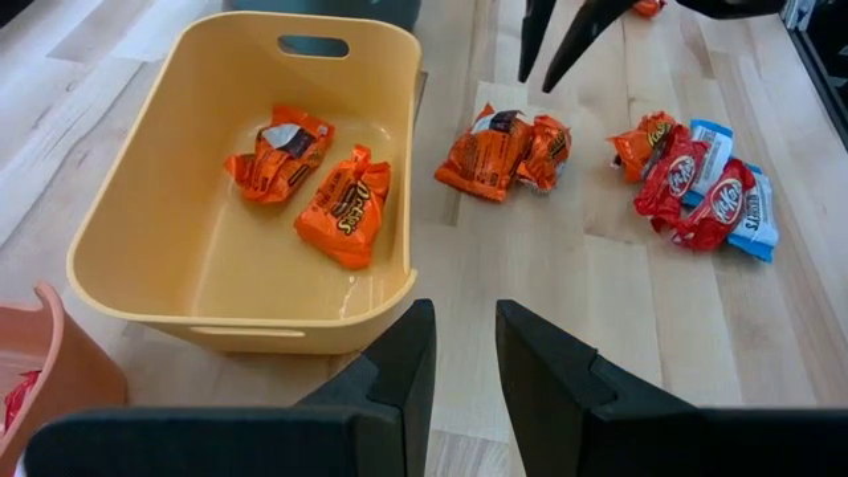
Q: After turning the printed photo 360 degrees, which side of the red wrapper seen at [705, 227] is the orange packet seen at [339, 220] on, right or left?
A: left
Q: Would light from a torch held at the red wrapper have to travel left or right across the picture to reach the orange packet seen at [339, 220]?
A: left
